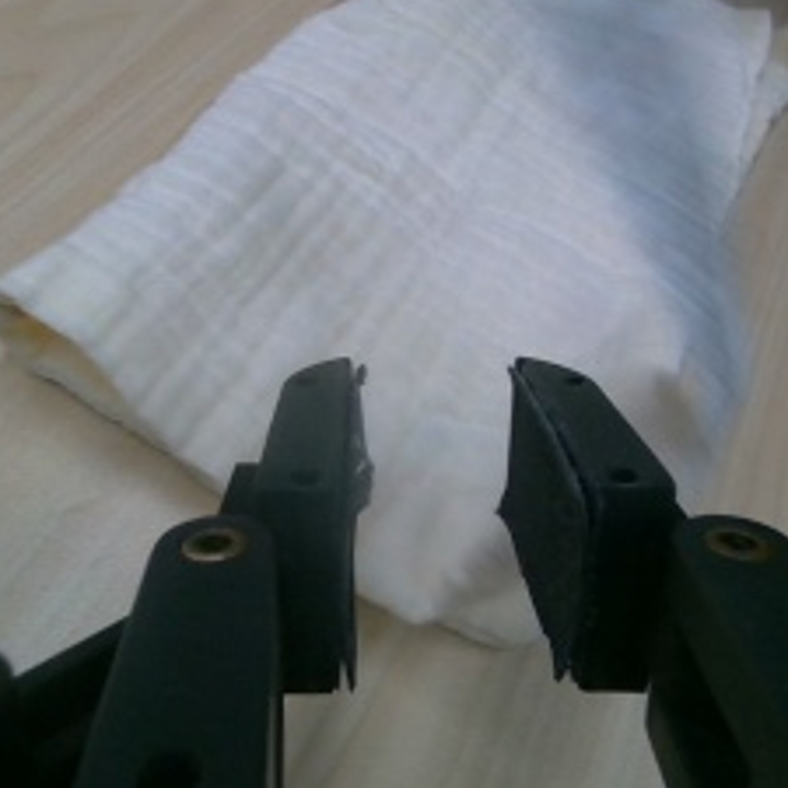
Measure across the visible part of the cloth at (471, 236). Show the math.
Physical span ~ 15.7 cm
Edges: (239, 78), (734, 415)
Span in pixels = sqrt((734 - 239)**2 + (415 - 78)**2) = 599 px
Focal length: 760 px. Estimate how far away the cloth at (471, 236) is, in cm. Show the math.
Distance from the camera = focal length * physical span / span in pixels = 760 * 15.7 / 599 = 19.9 cm
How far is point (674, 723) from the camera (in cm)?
7.1
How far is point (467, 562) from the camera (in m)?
0.15
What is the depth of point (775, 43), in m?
0.30
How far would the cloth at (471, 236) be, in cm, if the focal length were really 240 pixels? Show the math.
Distance from the camera = focal length * physical span / span in pixels = 240 * 15.7 / 599 = 6.3 cm
